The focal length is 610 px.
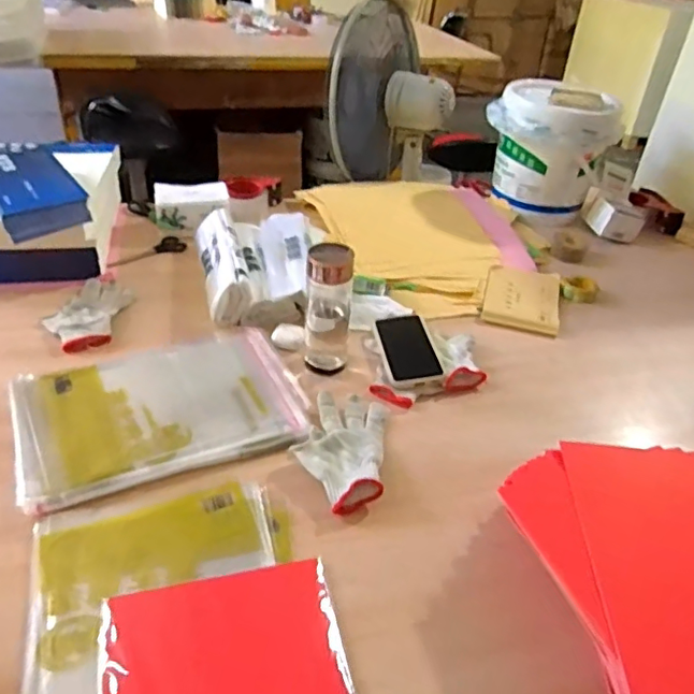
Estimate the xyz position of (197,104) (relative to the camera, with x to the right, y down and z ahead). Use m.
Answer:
(-0.598, -0.967, 2.418)

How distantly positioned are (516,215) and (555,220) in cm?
9.8

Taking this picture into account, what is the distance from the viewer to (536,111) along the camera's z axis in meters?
1.293

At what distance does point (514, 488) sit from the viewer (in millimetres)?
628

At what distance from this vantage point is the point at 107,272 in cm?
105.1

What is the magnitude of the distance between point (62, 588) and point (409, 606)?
341 mm

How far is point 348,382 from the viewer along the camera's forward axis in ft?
2.905

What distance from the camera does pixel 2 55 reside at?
2.061 meters

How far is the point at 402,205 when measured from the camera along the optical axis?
4.291ft

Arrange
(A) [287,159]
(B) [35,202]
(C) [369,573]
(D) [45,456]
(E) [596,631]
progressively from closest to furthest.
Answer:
(E) [596,631] → (C) [369,573] → (D) [45,456] → (B) [35,202] → (A) [287,159]

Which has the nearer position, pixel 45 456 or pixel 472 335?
pixel 45 456

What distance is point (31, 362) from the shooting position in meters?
0.860

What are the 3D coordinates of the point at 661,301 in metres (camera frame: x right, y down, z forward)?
(0.582, -0.085, 1.123)

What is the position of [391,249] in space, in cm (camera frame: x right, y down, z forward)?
(8.7, -19.0, 118.7)

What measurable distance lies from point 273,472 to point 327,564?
0.454 ft

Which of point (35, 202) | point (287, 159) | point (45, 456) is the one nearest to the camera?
point (45, 456)

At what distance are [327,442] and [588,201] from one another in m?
0.958

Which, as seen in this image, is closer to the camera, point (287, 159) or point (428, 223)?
point (428, 223)

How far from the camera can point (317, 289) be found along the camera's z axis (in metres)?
0.836

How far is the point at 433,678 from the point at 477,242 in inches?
34.00

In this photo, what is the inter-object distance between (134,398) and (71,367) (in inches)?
4.57

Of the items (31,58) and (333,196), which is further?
(31,58)

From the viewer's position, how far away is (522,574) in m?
0.642
